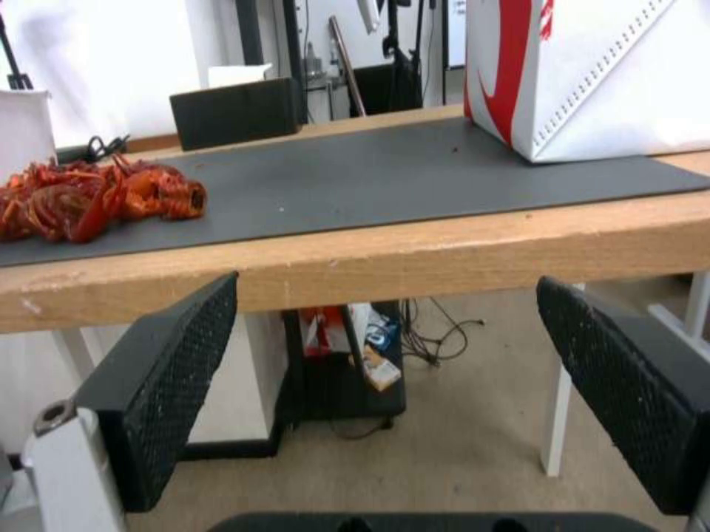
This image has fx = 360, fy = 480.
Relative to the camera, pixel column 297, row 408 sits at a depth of 1258mm.
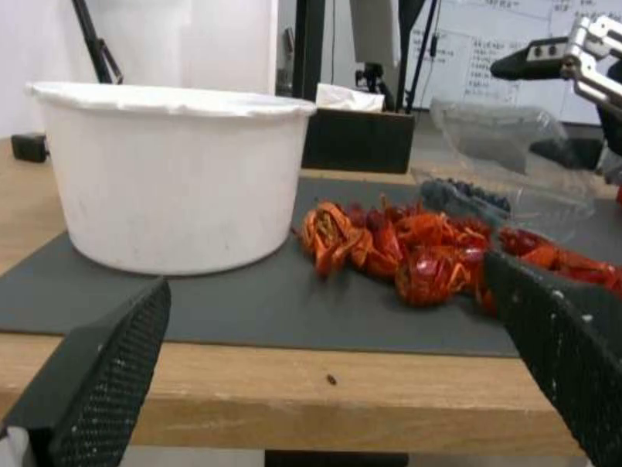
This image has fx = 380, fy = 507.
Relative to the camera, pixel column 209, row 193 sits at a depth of 247mm.
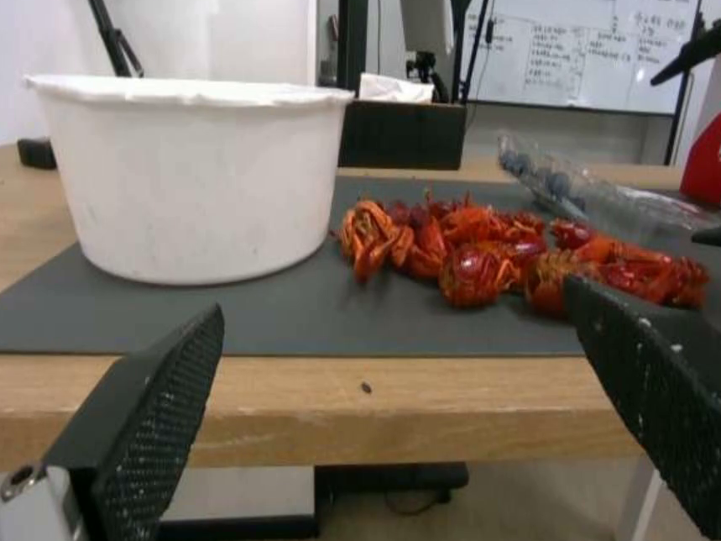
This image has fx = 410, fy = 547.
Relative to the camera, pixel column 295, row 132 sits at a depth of 252mm.
